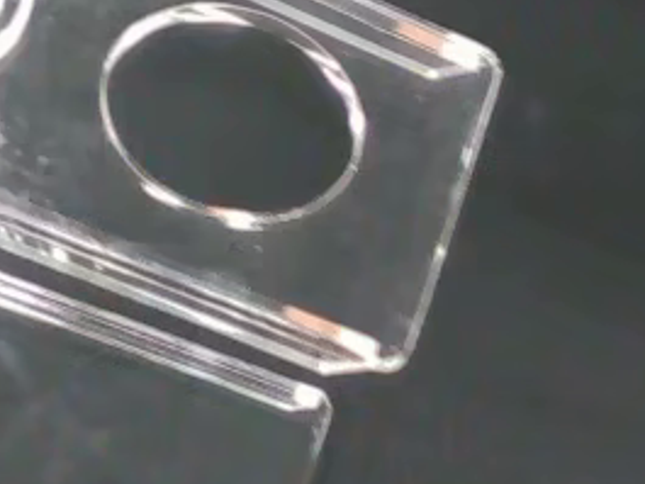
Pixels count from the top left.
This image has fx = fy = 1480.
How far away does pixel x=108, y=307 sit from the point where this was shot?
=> 44.7 centimetres.
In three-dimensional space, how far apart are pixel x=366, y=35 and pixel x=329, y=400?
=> 18.0 centimetres.
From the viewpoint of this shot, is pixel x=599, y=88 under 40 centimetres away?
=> No.
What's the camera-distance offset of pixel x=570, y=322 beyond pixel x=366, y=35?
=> 18.9 centimetres.
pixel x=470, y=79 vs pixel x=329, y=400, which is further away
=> Pixel x=329, y=400.
